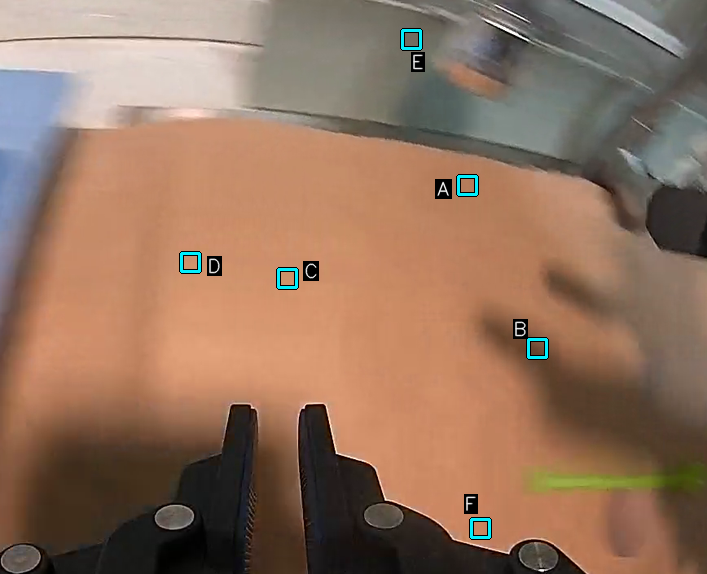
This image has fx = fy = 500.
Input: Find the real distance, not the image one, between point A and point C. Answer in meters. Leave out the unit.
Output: 0.147
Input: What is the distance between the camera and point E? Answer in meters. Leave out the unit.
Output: 0.326
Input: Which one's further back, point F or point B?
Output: point B
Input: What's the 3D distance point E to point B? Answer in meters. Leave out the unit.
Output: 0.226
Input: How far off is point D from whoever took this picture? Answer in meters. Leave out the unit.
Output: 0.248
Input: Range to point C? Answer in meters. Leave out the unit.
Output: 0.258
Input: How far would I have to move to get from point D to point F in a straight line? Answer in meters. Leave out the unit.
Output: 0.203
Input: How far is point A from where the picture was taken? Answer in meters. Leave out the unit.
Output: 0.329
